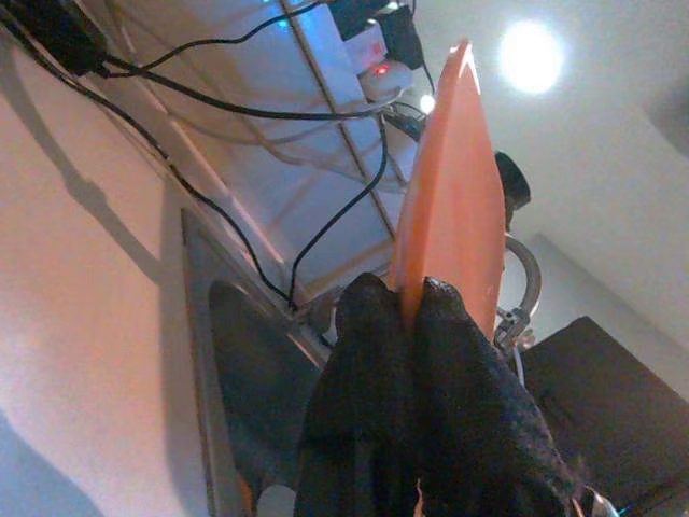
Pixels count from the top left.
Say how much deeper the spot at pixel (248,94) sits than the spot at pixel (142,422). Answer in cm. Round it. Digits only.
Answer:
24
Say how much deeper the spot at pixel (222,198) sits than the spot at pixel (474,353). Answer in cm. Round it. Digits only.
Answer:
48
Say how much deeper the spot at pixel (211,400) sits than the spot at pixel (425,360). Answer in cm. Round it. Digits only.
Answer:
23
